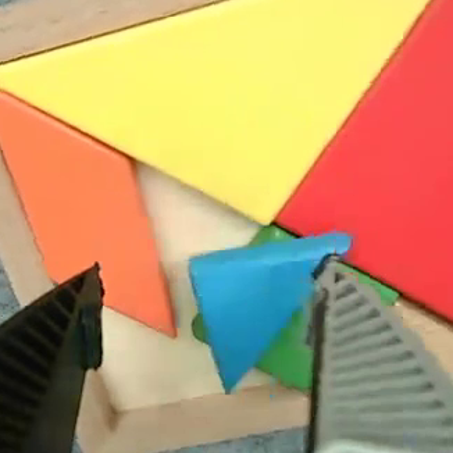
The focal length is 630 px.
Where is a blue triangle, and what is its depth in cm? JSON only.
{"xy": [252, 288], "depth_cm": 13.6}
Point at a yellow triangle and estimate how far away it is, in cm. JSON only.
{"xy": [227, 93], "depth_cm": 12.4}
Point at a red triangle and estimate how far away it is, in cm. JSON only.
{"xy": [406, 179], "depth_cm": 13.1}
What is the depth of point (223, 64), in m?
0.122
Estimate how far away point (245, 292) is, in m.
0.137
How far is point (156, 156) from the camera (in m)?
0.131
